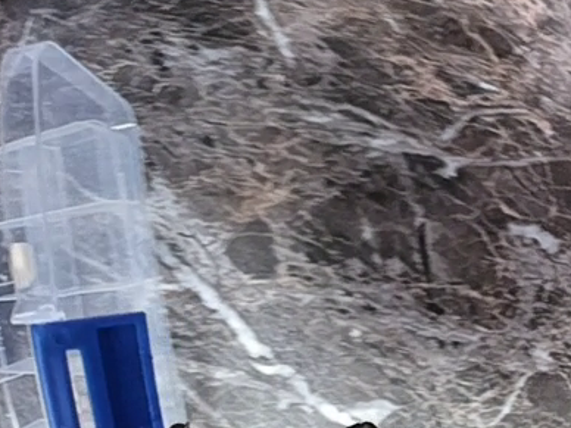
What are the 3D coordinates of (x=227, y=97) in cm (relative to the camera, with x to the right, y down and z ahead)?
(-1.7, -3.5, 14.8)

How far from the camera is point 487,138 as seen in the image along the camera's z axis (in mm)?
130

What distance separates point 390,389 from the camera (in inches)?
5.42

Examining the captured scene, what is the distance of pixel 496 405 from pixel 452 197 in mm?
62

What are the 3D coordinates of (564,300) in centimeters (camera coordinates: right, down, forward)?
(7.8, 2.5, 12.6)

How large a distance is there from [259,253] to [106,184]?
5.4cm

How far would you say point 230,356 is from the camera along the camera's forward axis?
149mm

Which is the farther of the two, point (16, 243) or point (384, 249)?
point (16, 243)

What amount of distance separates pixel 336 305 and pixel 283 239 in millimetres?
24

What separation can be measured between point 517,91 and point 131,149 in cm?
11.8

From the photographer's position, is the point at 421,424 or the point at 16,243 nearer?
the point at 421,424

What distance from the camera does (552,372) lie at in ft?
0.41

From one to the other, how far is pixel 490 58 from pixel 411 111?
28 millimetres

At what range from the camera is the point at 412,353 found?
13.6cm

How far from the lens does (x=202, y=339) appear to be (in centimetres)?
15.1

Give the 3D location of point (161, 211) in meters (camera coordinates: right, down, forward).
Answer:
(-0.039, -0.001, 0.154)

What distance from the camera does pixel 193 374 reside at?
0.498 ft

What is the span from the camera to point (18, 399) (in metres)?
0.17

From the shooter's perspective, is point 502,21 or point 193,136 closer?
point 502,21

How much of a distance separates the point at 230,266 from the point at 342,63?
68mm

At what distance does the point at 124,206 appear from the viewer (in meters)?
0.15
